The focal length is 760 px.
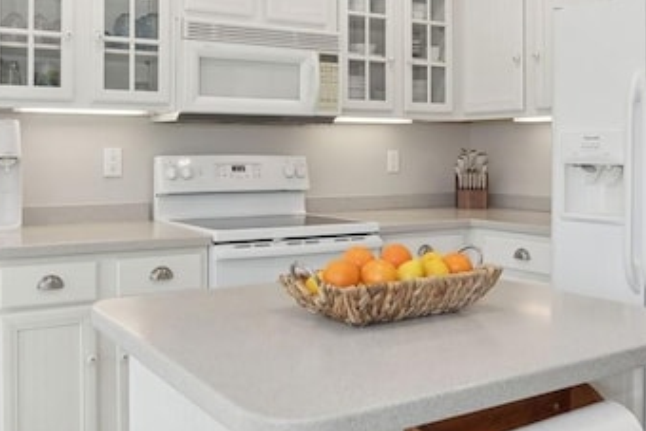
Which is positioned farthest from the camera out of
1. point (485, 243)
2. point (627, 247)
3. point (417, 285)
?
point (485, 243)

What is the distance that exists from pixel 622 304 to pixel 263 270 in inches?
61.6

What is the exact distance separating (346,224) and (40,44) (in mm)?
1405

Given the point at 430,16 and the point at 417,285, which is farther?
the point at 430,16

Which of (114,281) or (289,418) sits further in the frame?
(114,281)

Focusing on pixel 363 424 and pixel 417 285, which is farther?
pixel 417 285

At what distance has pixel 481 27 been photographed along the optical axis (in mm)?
3840

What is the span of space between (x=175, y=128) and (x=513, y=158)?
1.86 m

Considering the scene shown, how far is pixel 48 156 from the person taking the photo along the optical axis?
3.17m

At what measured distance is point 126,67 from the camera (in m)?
3.02

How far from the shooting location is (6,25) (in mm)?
2779

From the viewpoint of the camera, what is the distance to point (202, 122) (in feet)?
11.4

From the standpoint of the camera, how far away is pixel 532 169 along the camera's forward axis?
4.05 m

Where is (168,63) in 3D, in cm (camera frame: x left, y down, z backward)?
(64, -63, -309)

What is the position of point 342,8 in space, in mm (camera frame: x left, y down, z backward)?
(-94, -977, -3520)

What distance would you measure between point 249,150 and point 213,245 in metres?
0.91

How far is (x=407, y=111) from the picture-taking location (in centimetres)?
380

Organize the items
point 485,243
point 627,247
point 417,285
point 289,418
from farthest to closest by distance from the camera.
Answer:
1. point 485,243
2. point 627,247
3. point 417,285
4. point 289,418

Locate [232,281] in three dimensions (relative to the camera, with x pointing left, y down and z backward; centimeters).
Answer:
(34, 25, -289)

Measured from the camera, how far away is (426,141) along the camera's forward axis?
14.1 ft

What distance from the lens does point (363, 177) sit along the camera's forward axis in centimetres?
408

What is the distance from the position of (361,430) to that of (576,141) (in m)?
2.06

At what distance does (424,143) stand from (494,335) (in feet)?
9.88
